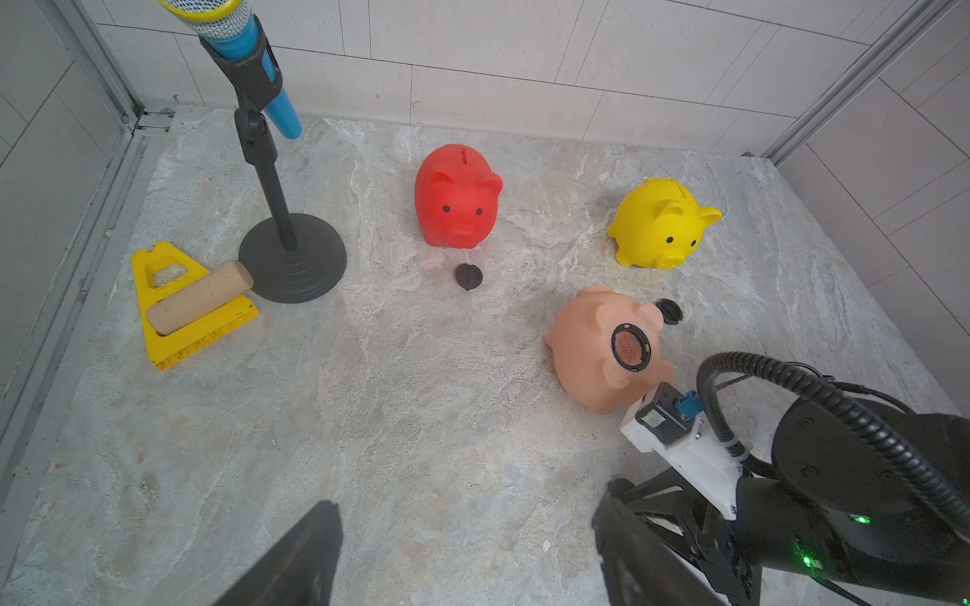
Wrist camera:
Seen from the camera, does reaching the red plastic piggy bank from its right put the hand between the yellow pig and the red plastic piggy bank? yes
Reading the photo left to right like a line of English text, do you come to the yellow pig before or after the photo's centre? after
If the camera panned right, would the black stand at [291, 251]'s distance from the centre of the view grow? yes
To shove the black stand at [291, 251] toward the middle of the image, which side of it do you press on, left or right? left
